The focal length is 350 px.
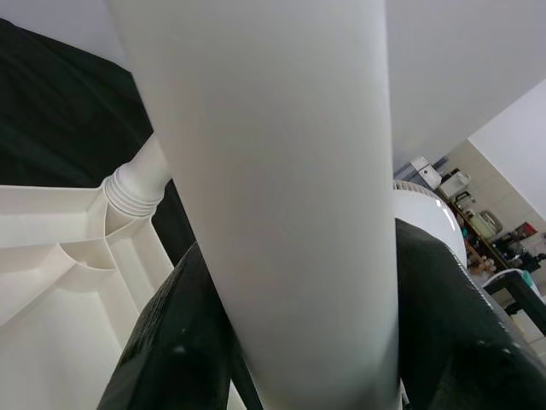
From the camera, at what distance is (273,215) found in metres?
0.05

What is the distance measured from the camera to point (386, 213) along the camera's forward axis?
0.184 feet

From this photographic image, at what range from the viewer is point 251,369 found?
0.07 m

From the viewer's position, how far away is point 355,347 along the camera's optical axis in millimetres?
58

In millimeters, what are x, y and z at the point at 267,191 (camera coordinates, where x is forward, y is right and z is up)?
(51, -1, 2)

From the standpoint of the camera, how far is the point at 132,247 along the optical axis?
0.33 metres

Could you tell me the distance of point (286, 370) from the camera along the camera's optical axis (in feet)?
0.20

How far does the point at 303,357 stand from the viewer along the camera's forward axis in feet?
0.19

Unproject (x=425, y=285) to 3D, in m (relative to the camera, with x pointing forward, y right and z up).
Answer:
(0.061, 0.026, -0.014)

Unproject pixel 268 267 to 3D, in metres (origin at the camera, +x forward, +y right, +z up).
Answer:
(0.054, -0.001, -0.010)

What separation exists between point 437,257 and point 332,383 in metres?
0.03

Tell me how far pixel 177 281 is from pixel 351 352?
0.03 metres

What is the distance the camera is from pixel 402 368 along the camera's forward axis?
6.6cm

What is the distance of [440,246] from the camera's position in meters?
0.07

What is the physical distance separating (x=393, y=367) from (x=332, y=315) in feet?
0.07

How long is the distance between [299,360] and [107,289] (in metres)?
0.24

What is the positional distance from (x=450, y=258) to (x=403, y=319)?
1.4 centimetres
